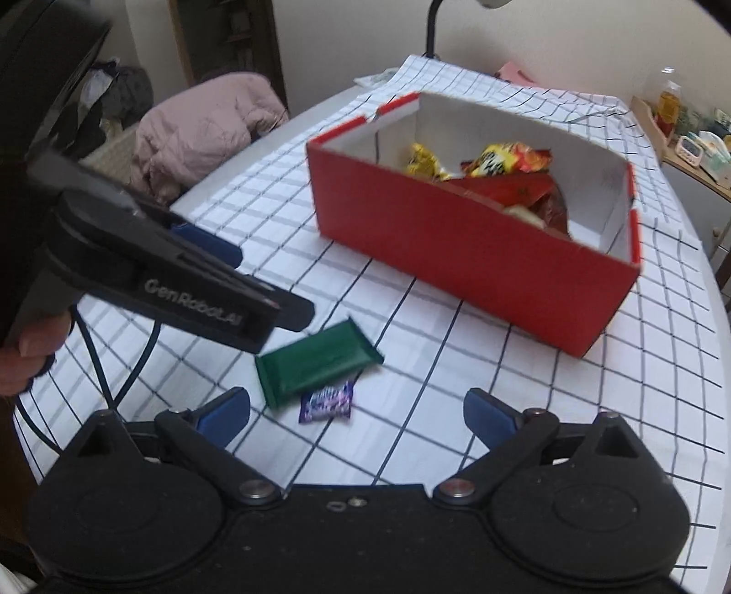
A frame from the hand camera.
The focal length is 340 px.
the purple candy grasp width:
2.2cm
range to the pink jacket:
85.6cm
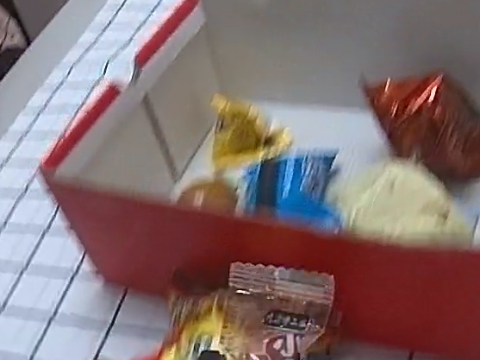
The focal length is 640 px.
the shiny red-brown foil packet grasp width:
6.2cm
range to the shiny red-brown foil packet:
40.2cm
